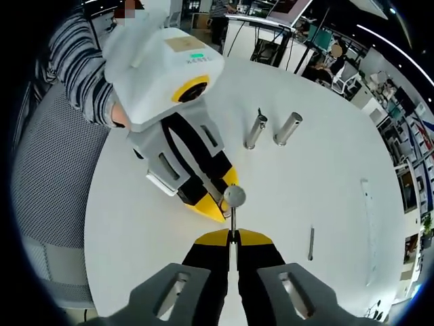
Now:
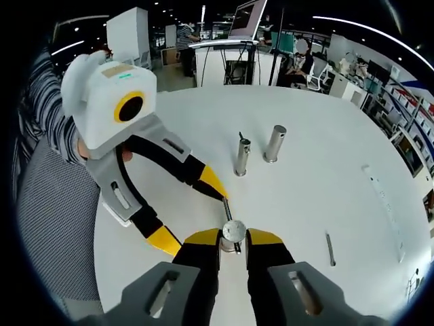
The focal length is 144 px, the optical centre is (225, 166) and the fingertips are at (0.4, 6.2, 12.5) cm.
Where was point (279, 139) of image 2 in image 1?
[293, 125]
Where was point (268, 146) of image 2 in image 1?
[281, 129]
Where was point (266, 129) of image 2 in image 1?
[282, 113]
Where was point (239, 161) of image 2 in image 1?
[250, 135]
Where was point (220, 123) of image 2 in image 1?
[240, 96]
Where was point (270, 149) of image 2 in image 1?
[282, 133]
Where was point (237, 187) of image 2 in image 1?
[243, 159]
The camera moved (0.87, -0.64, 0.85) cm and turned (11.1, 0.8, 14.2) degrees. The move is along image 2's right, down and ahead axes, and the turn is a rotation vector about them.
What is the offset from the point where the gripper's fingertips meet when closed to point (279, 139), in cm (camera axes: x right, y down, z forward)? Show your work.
In image 1: (293, 125)
Lens distortion: too large to triangulate
Depth by eye ≈ 19.7 cm
Right of the camera ≈ 7.8 cm
Down from the camera ≈ -3.9 cm
From the fingertips = (right, down, depth) - fingertips = (7.8, -3.9, 19.7) - (0.4, 6.2, 12.5) = (7.4, -10.1, 7.2) cm
If I closed now, would that point be between the fingertips? no
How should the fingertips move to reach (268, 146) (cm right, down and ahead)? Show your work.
In image 1: (281, 129)
Lens distortion: small
Corrected for the turn = (281, 129) rotated by (-11.1, -0.8, -14.2) degrees = (270, 146)
Shift in x = 270 - 268 = 2 px, too small to triangulate
Depth by eye ≈ 22.0 cm
Right of the camera ≈ 6.9 cm
Down from the camera ≈ -3.1 cm
From the fingertips = (right, down, depth) - fingertips = (6.9, -3.1, 22.0) - (0.4, 6.2, 12.5) = (6.5, -9.3, 9.5) cm
If I closed now, would that point be between the fingertips? no
